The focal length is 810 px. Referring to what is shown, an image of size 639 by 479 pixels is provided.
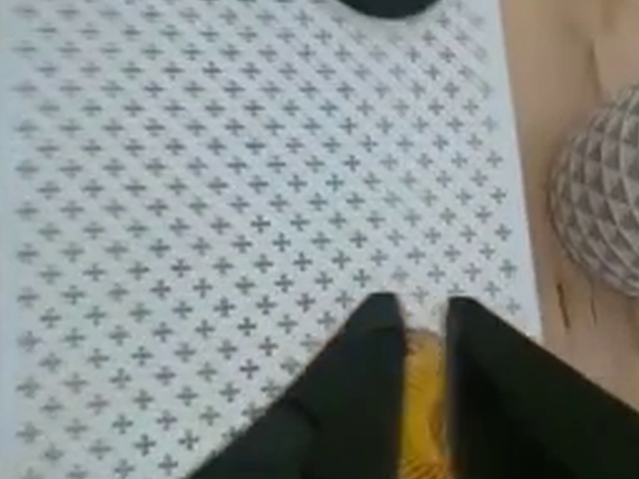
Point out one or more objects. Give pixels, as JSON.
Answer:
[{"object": "amber holder", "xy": [419, 417]}]

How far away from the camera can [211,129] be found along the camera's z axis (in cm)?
33.1

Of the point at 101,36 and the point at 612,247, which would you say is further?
the point at 612,247

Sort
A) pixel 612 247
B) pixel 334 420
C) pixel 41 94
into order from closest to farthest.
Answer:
pixel 334 420 < pixel 41 94 < pixel 612 247

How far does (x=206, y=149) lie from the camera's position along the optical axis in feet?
1.078

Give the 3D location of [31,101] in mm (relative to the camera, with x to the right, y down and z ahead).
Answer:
(-112, -54, 316)

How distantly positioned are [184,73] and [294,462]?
28.7 centimetres

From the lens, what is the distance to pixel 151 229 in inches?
12.55

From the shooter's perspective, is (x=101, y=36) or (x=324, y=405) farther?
(x=101, y=36)

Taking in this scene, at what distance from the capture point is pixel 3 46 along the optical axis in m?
0.318

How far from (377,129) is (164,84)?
0.298 feet

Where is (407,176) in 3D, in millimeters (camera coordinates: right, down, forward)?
(38, -27, 346)

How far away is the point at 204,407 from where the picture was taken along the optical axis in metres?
0.312

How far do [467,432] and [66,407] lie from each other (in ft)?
0.796

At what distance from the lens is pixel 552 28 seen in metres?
0.537

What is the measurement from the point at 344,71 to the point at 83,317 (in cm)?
14.7

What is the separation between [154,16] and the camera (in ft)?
1.093

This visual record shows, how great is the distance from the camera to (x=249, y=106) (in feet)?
1.102
